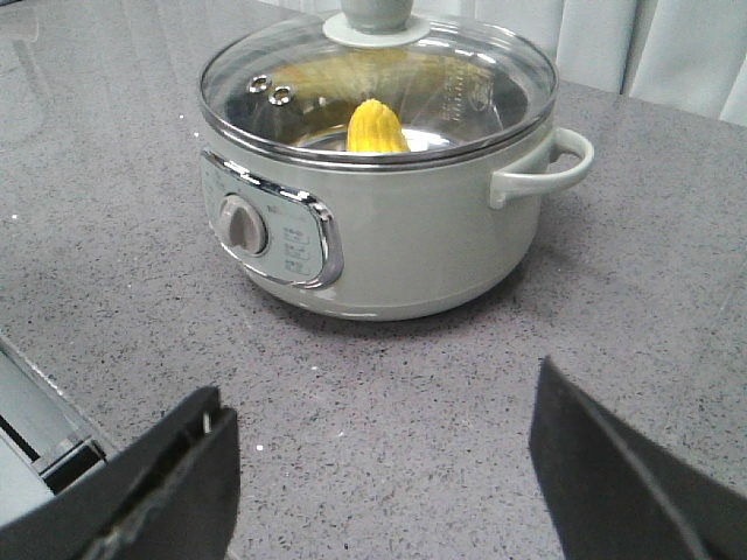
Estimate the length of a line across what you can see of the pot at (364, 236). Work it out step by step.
True span ≈ 23.4 cm
Opposite edges: (201, 168), (591, 162)
Apparent span = sqrt((591 - 201)^2 + (168 - 162)^2) = 390 px
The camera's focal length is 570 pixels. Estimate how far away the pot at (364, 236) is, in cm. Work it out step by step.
Depth = focal length * true span / apparent span = 570 * 23.4 / 390 = 34.2 cm
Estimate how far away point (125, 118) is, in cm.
67.1
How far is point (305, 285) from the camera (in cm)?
35.4
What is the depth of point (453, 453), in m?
0.33
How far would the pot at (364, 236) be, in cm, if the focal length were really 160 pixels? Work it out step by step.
Depth = focal length * true span / apparent span = 160 * 23.4 / 390 = 9.6 cm
